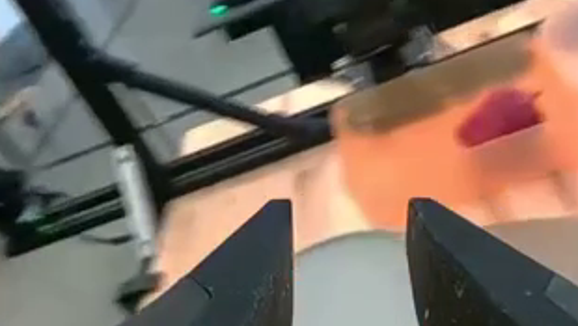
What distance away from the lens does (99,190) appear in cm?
94.8

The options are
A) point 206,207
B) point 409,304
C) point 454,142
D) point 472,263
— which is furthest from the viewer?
point 206,207

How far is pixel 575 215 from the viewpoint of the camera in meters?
0.560

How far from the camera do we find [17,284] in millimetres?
2587

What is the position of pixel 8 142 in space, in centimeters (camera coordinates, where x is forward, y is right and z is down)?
(324.7, -148.8, -11.4)

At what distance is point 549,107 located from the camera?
65.2 centimetres

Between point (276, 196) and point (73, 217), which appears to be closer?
point (276, 196)

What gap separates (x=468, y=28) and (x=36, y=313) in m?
2.047

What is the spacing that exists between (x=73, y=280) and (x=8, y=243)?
1.582m

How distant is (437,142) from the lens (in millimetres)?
727

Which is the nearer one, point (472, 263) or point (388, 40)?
point (472, 263)

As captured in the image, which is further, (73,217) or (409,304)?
(73,217)

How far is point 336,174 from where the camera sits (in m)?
0.766

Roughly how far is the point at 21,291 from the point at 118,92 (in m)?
2.035

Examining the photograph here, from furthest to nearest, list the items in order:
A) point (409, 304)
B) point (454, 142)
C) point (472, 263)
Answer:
point (454, 142), point (409, 304), point (472, 263)

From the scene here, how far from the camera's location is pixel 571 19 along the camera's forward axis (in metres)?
0.726

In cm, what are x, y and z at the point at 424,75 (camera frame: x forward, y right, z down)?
(75.6, 17.0, -11.1)

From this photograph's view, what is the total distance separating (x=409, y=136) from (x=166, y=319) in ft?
2.334

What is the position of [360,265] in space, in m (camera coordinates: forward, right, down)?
(0.612, 0.071, 0.101)

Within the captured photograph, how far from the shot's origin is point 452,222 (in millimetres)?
95

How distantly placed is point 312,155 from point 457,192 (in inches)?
9.69

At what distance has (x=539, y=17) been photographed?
33.28 inches

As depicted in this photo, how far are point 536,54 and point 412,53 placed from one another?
0.163m
